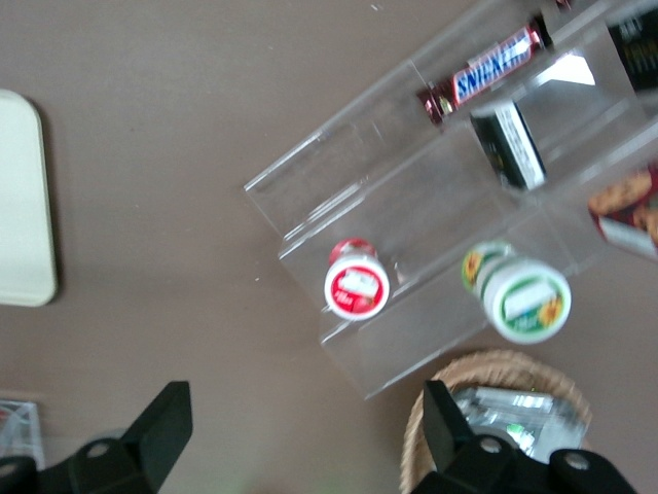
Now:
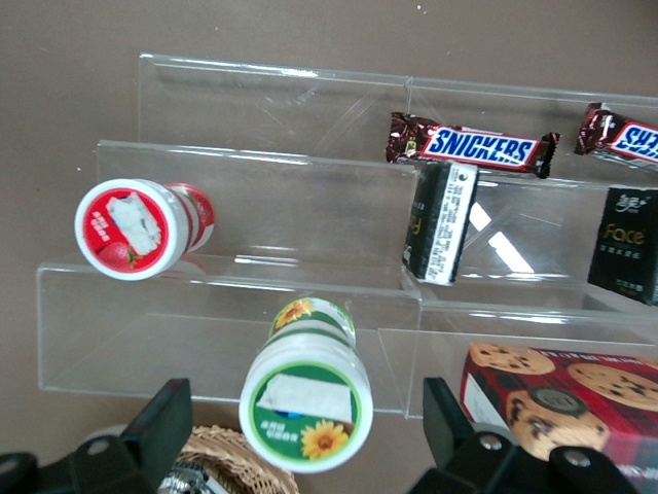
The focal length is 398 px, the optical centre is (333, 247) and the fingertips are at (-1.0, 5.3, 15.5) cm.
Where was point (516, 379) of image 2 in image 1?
[631, 206]
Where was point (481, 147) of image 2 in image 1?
[492, 66]
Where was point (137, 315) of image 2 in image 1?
[387, 327]
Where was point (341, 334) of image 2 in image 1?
[512, 257]
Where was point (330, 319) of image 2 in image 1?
[496, 253]
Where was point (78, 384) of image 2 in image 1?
[381, 383]
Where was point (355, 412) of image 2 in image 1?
[555, 287]
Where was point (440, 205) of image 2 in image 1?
[506, 141]
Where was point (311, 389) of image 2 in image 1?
[526, 293]
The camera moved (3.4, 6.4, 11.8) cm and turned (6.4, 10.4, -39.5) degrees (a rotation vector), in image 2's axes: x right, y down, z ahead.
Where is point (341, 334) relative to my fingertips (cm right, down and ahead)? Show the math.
In image 1: (512, 257)
Lens distortion: small
Without the rotation = (512, 257) rotated by (-6.4, -10.4, 39.5) degrees = (380, 382)
Shift in y = 382 - 334 = 48 px
Pixels from centre = 382 - 247 = 135 px
Depth = (focal length * move down - pixels from centre * move ahead) / shift = (398 * 6.4 - 135 * 11.8) / 48 = (2547.2 - 1593) / 48 = 954.2 / 48 = 19.9 cm
Right of the camera = (x - centre x) * depth / focal length = (341 - 333) * 19.9 / 398 = 0.4 cm
Down from the camera = (y - centre y) * depth / focal length = (334 - 247) * 19.9 / 398 = 4.3 cm
From the fingertips = (right, down, depth) - fingertips = (0.4, 4.3, 19.9) - (-1.0, 5.3, 15.5) = (1.4, -1.0, 4.4) cm
Between the fingers? no
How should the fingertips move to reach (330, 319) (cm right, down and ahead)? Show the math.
In image 1: (496, 253)
Lens distortion: small
Without the rotation = (496, 253) rotated by (-6.4, -10.4, 39.5) degrees = (371, 369)
Shift in y = 369 - 319 = 50 px
Pixels from centre = 369 - 247 = 122 px
Depth = (focal length * move down - pixels from centre * move ahead) / shift = (398 * 6.4 - 122 * 11.8) / 50 = (2547.2 - 1439.6) / 50 = 1107.6 / 50 = 22.2 cm
Right of the camera = (x - centre x) * depth / focal length = (330 - 333) * 22.2 / 398 = -0.2 cm
Down from the camera = (y - centre y) * depth / focal length = (319 - 247) * 22.2 / 398 = 4.0 cm
From the fingertips = (right, down, depth) - fingertips = (-0.2, 4.0, 22.2) - (-1.0, 5.3, 15.5) = (0.8, -1.3, 6.7) cm
Between the fingers? no
